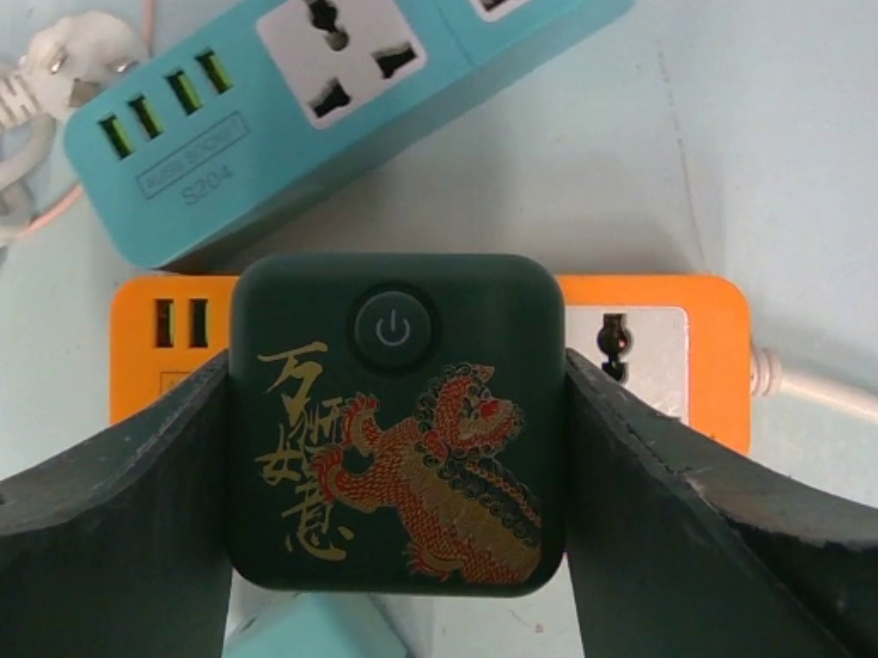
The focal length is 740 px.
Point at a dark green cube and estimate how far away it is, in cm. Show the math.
Location: (394, 433)
Endpoints: (394, 591), (399, 256)
Apparent size = √((399 - 394)² + (591 - 256)²) = 335 px
Physical size ≈ 5.0 cm
Distance from the camera = focal length × physical size / apparent size = 740 × 5.0 / 335 = 11.0 cm
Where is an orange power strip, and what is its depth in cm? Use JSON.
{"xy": [169, 307], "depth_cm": 18.0}
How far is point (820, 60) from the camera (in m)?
0.19
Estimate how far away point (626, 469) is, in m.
0.10
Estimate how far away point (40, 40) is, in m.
0.19
